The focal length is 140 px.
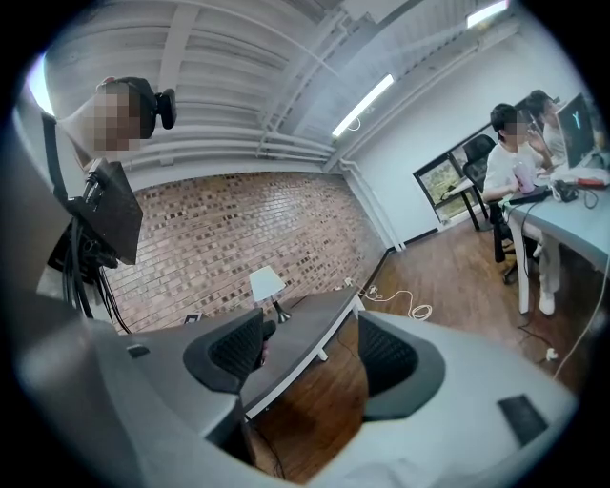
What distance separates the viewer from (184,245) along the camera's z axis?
105.7cm

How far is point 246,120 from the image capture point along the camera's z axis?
149.7 cm

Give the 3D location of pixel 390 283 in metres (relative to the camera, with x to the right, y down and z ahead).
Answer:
(1.304, 0.630, 1.961)

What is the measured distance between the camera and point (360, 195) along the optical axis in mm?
3348

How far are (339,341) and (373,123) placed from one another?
11.301 feet

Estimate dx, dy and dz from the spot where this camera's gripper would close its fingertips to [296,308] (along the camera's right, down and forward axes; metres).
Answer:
(-0.049, 0.412, 0.850)

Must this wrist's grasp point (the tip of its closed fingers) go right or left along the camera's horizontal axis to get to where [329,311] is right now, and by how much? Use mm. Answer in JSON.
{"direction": "right", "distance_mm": 130}

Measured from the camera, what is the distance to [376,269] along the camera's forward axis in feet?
8.71

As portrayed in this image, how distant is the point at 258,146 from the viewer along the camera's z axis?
159.9 cm

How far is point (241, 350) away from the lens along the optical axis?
0.07 metres

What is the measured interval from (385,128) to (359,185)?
1.38m

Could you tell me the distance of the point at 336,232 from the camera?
7.776 feet

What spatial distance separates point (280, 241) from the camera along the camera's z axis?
65.68 inches

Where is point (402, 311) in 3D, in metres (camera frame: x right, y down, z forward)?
(1.044, 0.735, 1.273)

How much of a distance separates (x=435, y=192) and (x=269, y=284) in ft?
11.19

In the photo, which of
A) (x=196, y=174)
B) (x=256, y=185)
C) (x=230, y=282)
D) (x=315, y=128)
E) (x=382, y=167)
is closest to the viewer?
(x=230, y=282)

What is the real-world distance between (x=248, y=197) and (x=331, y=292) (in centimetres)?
142.2

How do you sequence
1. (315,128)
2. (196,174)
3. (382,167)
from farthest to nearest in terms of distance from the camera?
1. (382,167)
2. (315,128)
3. (196,174)

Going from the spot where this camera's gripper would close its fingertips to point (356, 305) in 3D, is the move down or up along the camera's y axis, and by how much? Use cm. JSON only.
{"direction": "down", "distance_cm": 30.2}

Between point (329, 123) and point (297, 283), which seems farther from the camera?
point (329, 123)

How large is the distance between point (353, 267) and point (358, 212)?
1508 millimetres

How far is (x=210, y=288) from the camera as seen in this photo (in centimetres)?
106.7

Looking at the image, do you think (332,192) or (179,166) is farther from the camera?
(332,192)

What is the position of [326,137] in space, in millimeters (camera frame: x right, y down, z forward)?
(461, -2235, 2653)

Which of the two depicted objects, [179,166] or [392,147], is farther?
[392,147]

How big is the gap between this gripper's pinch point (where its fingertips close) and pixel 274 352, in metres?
0.62

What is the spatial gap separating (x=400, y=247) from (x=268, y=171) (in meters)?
3.12
